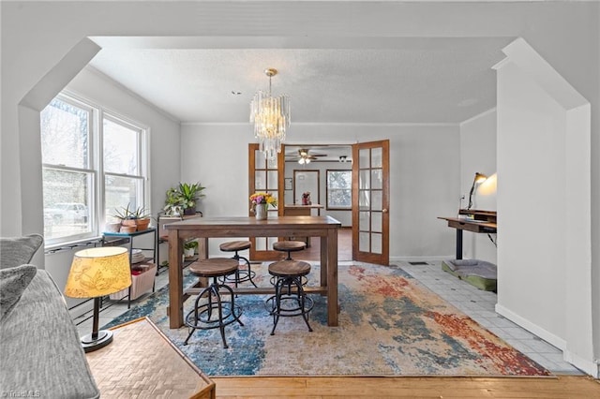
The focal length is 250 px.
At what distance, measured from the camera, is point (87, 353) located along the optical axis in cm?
111

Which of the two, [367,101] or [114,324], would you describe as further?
[367,101]

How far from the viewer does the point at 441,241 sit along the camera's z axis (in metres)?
4.62

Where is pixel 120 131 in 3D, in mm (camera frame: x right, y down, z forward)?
(-2389, -904, 3316)

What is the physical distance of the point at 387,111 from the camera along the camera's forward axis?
13.3 feet

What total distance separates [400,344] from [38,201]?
280 cm

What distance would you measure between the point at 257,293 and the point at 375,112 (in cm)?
332

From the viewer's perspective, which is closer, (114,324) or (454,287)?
(114,324)

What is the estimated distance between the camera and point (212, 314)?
8.24 ft

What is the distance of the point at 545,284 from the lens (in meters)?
2.08

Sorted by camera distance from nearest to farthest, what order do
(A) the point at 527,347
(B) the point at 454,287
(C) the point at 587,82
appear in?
(C) the point at 587,82 → (A) the point at 527,347 → (B) the point at 454,287

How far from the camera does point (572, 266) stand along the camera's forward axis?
1.73 meters

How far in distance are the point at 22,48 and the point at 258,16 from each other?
5.06 ft

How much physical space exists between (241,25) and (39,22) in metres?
1.32

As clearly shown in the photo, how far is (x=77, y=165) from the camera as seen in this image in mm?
2617

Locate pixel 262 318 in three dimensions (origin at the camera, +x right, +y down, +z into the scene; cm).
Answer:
(-37, 116, 241)

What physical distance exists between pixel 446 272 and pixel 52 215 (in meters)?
4.92

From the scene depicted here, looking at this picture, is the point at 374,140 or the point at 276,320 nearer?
the point at 276,320

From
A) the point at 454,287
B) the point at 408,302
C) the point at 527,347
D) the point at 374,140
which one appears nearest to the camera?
the point at 527,347

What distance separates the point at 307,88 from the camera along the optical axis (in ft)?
10.3

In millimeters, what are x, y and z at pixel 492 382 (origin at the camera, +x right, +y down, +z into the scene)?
(1246, 1185, 1611)

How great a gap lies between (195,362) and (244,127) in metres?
3.82

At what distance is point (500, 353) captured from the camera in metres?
1.88
